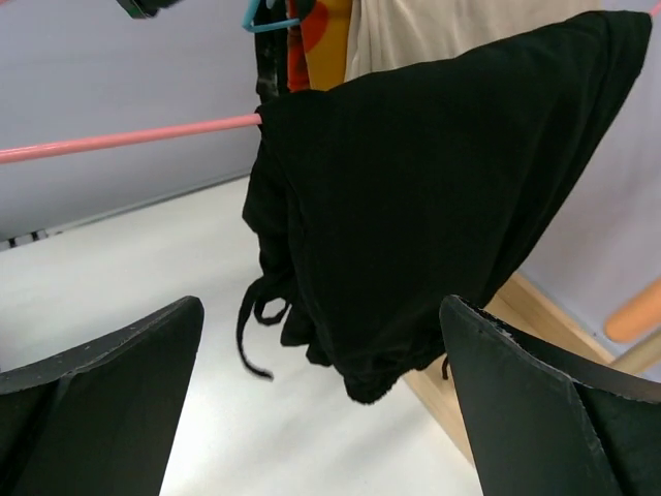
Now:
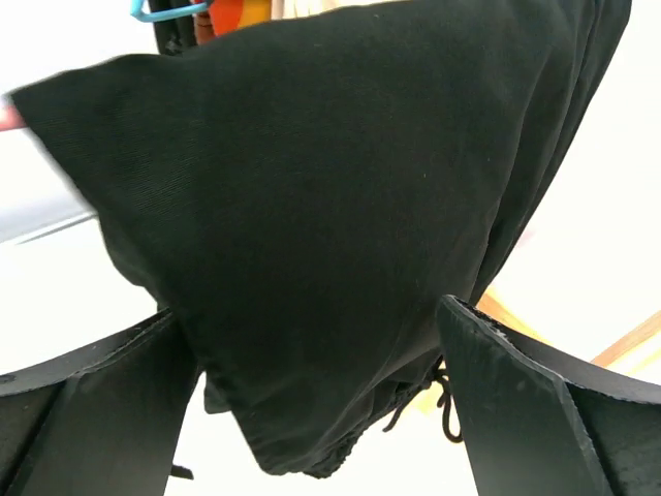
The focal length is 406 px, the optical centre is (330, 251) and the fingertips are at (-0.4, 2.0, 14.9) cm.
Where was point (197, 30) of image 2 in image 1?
[289, 40]
